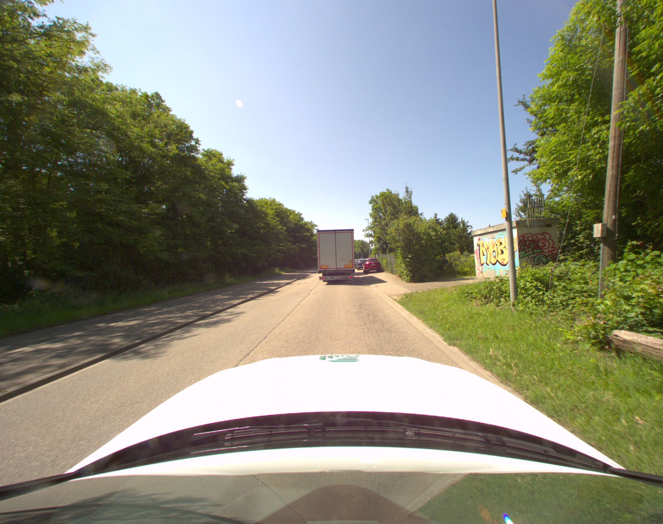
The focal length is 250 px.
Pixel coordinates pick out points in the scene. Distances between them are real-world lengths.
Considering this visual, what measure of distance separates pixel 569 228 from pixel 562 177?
7578mm

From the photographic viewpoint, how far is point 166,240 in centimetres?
1507

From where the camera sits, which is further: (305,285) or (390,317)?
(305,285)

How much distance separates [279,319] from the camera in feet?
22.5

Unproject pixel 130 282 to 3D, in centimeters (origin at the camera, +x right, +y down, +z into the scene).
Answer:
(-1156, 124, 1393)

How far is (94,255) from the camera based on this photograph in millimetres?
12400

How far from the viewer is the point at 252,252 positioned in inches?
1031

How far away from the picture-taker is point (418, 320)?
625cm

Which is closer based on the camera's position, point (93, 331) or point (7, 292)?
point (93, 331)

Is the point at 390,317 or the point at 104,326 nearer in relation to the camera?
the point at 390,317

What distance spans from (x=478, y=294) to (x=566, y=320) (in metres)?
3.18

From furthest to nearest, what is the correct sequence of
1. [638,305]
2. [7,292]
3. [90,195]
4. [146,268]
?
[146,268]
[90,195]
[7,292]
[638,305]

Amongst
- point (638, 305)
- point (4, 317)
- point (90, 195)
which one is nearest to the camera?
point (638, 305)

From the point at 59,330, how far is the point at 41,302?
2441mm

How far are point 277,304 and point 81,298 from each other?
760cm

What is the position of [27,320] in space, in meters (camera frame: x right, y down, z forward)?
(-9.16, 1.74, 7.36)

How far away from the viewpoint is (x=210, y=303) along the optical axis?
36.4ft

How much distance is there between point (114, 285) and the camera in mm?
12826

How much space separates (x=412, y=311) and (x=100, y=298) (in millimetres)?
12720

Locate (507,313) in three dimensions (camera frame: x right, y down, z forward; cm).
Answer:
(361, 110, 522)

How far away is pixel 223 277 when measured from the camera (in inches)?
966

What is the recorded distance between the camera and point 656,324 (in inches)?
132

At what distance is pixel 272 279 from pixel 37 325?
19461 mm
